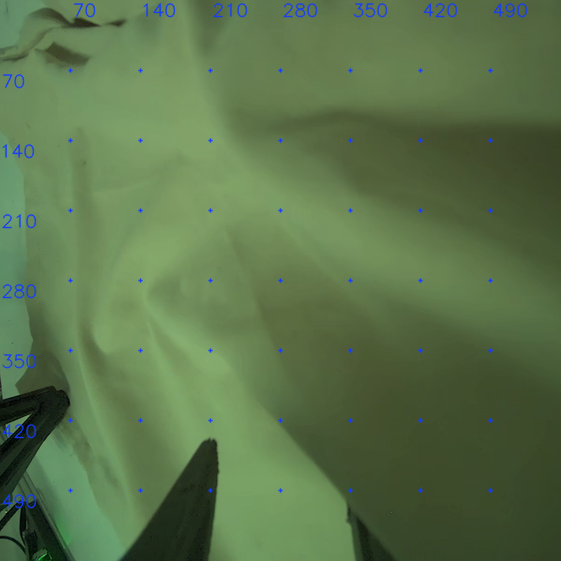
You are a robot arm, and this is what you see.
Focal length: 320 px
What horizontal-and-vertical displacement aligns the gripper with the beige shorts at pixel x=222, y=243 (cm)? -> 1.9 centimeters to the left and 4.7 centimeters up.
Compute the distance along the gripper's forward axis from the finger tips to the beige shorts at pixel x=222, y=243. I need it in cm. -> 4.2 centimeters.
